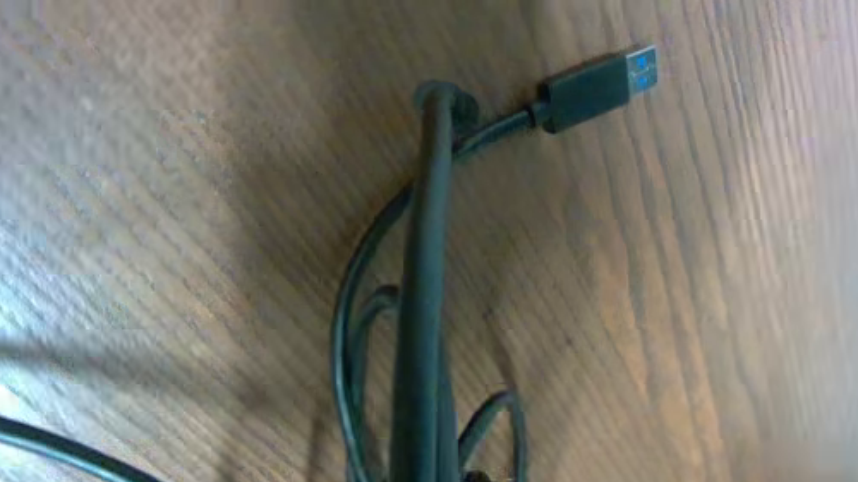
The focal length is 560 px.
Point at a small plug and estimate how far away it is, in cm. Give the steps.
Location: (596, 86)
Endpoints: (585, 64), (605, 110)
Size in the image = √((605 − 585)² + (110 − 64)²) = 50 px
Real size ≈ 1.5 cm
Depth = focal length × real size / size in the image = 560 × 1.5 / 50 = 16.8 cm
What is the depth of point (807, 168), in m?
0.24
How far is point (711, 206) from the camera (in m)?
0.21
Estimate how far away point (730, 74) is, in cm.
19.8
